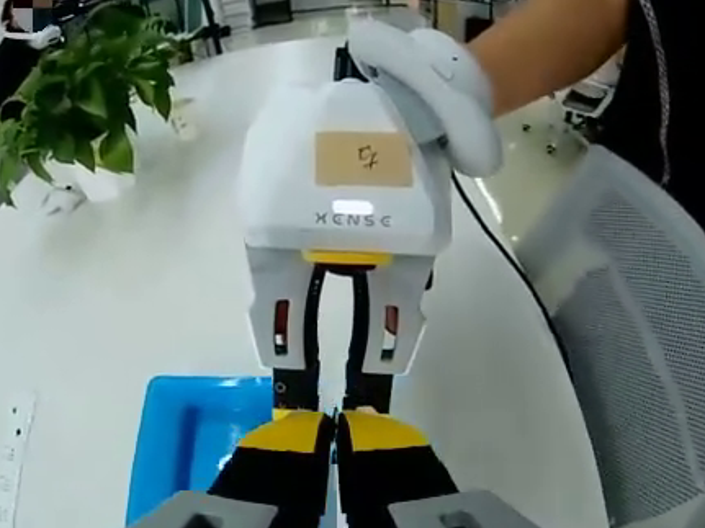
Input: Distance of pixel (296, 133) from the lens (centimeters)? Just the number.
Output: 9
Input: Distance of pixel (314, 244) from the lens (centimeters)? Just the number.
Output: 9
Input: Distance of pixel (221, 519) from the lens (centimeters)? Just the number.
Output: 5
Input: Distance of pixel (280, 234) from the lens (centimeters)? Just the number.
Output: 9
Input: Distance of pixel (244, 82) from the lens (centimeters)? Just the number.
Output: 91
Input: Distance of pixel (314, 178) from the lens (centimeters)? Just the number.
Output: 9
